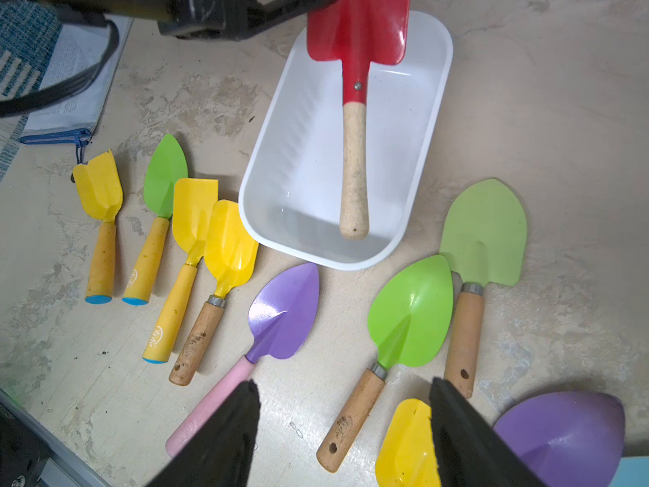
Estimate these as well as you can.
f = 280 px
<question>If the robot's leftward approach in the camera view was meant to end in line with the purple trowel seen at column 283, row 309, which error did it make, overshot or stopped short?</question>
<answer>Stopped short.</answer>
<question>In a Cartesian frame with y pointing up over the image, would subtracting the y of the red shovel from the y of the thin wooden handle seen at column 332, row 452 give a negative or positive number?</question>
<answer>Negative.</answer>
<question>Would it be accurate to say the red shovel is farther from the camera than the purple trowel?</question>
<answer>No.</answer>
